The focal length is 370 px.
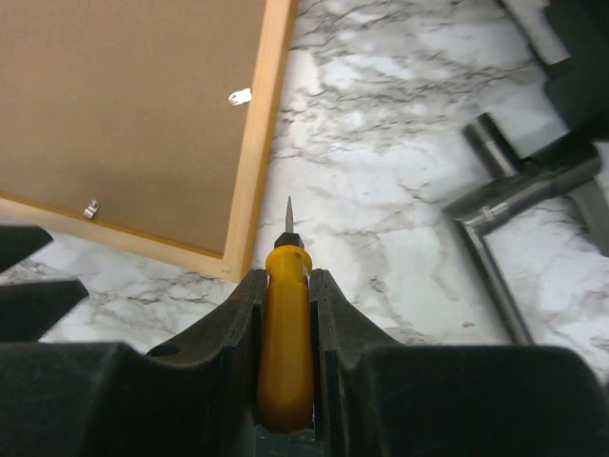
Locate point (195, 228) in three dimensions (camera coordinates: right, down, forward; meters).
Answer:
(-0.083, -0.002, 0.278)

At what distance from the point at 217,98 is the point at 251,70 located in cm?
3.0

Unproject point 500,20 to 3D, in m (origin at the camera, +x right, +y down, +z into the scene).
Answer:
(0.116, -0.126, 0.222)

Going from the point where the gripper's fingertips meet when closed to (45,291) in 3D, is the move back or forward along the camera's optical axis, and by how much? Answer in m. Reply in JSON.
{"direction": "forward", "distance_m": 0.027}

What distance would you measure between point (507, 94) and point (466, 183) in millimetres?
59

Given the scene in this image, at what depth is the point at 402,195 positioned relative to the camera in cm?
25.5

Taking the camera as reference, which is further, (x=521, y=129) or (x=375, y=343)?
(x=521, y=129)

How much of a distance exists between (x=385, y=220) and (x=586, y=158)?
119 millimetres

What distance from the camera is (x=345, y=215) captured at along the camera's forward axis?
265 millimetres

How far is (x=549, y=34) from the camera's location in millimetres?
184

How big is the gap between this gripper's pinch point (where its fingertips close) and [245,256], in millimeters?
127

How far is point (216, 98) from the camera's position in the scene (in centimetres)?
25.5

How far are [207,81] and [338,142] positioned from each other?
98mm

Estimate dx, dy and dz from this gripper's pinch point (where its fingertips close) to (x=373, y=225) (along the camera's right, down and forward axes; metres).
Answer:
(0.053, -0.023, 0.114)

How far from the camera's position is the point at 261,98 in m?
0.24

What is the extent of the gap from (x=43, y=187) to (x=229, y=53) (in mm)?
188

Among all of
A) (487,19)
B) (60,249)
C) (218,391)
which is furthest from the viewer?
(60,249)

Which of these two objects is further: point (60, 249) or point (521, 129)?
point (60, 249)

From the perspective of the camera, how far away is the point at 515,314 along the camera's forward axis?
0.22m

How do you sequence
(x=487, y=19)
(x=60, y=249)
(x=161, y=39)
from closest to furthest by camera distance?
1. (x=487, y=19)
2. (x=161, y=39)
3. (x=60, y=249)

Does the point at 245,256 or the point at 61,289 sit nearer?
the point at 61,289

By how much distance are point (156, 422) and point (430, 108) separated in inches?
9.42

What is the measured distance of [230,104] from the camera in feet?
0.83

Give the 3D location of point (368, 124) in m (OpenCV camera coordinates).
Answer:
(0.041, -0.071, 0.250)

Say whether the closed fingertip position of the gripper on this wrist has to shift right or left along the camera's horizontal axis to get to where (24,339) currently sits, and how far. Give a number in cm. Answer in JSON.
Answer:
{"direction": "left", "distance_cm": 12.8}

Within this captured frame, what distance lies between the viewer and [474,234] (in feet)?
0.70

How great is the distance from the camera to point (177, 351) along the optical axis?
7.1 cm
